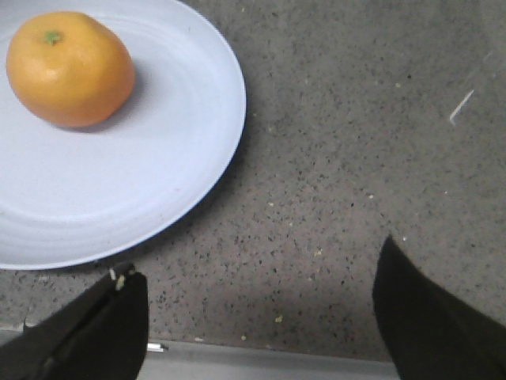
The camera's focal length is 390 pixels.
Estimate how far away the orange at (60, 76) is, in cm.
23.8
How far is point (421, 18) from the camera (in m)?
0.350
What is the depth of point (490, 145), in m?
0.291
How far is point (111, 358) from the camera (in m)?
0.092
